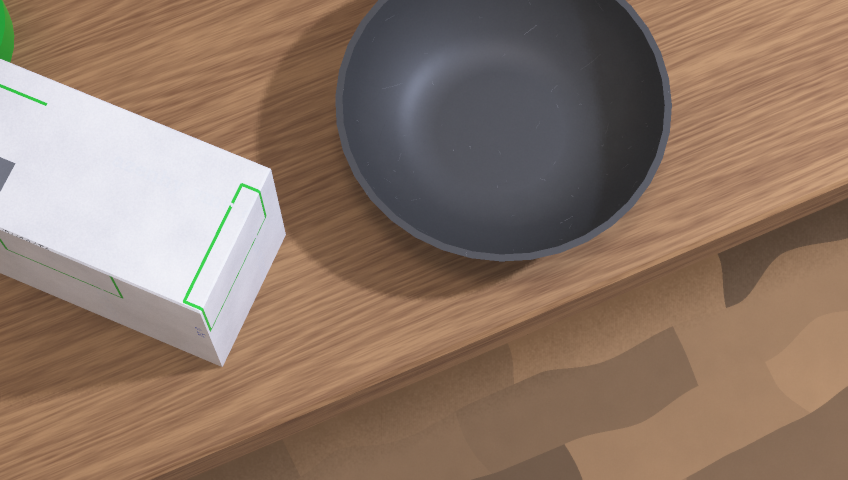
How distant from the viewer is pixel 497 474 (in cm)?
151.4

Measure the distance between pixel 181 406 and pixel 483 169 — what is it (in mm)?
164

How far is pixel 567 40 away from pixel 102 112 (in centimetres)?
21.1

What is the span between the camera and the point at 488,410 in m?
1.531

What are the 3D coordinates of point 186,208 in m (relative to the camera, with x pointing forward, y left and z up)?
(0.717, 0.092, 0.012)

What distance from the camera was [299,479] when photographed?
151.3 cm

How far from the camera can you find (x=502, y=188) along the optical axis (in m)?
0.802

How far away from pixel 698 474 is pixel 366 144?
800mm

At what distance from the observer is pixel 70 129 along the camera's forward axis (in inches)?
28.66

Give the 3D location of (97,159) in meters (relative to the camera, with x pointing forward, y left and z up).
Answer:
(0.724, 0.127, 0.031)

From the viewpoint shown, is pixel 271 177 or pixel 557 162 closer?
pixel 271 177

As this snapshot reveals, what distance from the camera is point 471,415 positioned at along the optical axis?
5.020ft

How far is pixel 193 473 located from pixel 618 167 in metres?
0.223

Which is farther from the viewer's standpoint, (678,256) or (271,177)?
(678,256)

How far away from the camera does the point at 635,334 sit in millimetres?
1552

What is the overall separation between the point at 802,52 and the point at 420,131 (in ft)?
0.571

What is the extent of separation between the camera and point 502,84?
0.818m

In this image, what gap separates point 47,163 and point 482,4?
20.9cm

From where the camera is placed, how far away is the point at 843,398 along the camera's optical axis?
153.4 centimetres

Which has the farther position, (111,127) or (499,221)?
(499,221)

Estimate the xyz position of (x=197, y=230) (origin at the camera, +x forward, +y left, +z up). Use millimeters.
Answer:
(714, 87, 4)
